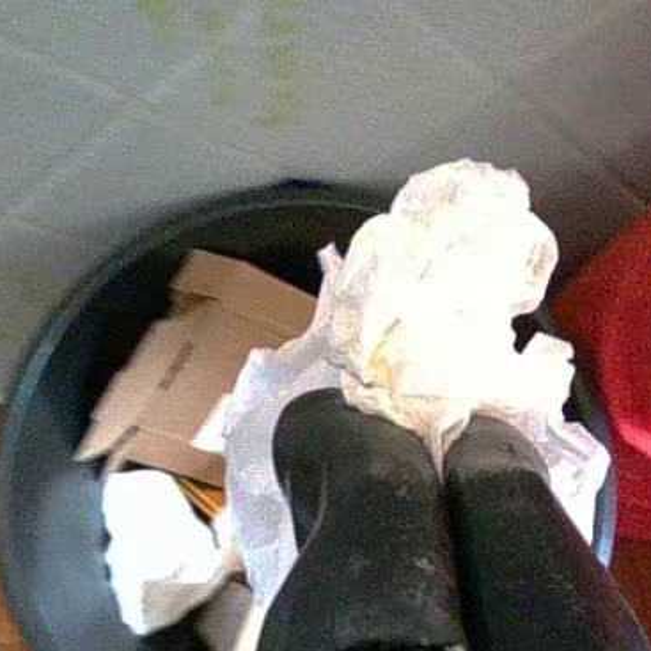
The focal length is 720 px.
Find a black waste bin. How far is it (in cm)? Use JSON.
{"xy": [47, 497], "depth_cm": 35.5}
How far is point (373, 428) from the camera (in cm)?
8.0
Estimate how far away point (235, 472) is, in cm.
13.5
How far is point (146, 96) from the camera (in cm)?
28.3
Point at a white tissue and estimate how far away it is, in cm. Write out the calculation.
Location: (165, 557)
Edge pixels: (137, 470), (182, 614)
Size in pixels = √((182 - 137)² + (614 - 470)²) = 151 px
Actual size ≈ 8.9 cm
Distance from the camera = focal length · actual size / size in pixels = 720 · 8.9 / 151 = 42.4 cm
